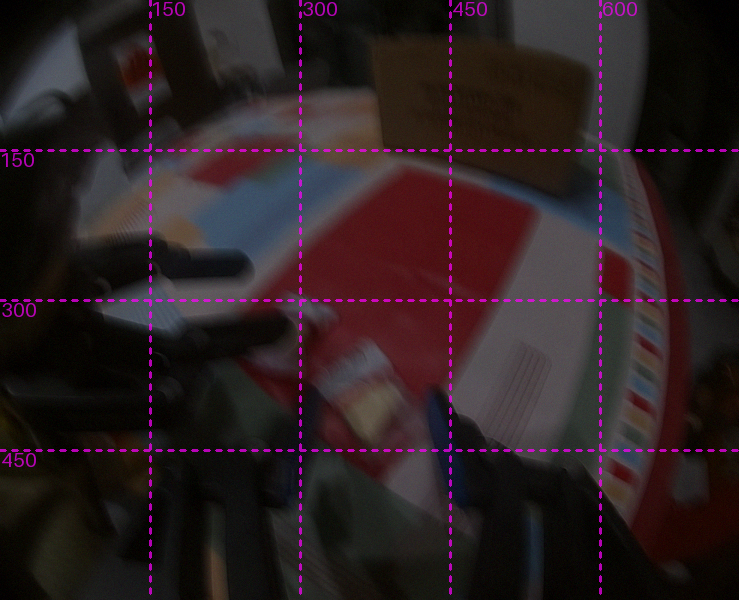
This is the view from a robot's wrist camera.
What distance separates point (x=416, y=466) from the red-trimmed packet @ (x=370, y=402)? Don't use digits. four centimetres
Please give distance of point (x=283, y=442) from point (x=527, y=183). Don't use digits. thirty-one centimetres
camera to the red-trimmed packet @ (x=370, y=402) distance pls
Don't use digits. fourteen centimetres
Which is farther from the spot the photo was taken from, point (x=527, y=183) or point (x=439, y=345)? point (x=527, y=183)
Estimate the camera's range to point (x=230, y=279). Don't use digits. seventeen centimetres
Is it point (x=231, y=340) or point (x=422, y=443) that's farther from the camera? point (x=422, y=443)
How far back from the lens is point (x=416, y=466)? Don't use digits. thirteen centimetres
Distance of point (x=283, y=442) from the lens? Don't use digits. eight centimetres
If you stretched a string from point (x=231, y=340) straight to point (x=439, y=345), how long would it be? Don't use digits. twelve centimetres
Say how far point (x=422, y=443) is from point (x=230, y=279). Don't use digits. fifteen centimetres
